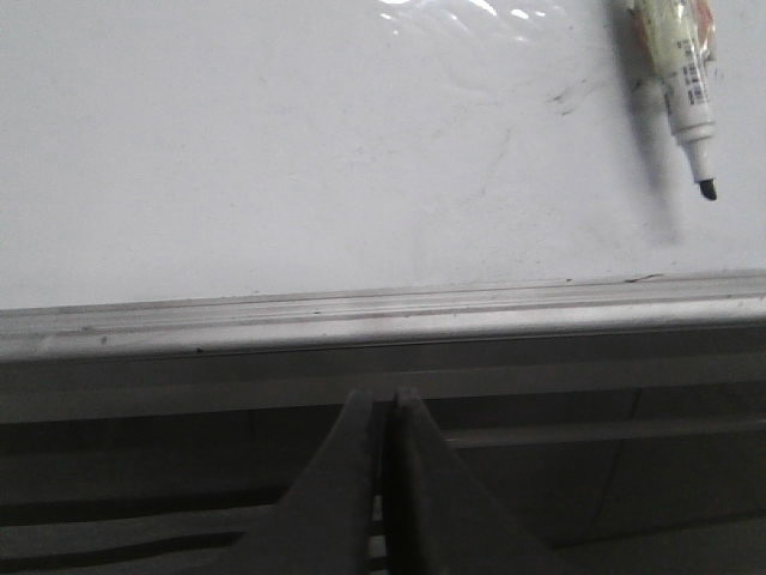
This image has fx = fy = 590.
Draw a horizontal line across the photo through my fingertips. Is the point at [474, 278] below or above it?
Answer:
above
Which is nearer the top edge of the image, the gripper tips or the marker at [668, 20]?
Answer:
the marker at [668, 20]
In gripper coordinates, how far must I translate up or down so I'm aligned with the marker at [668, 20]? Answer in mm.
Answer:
up 78 mm
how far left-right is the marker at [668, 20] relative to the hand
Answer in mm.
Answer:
right 107 mm
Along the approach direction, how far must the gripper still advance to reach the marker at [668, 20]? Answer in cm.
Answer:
13.8 cm
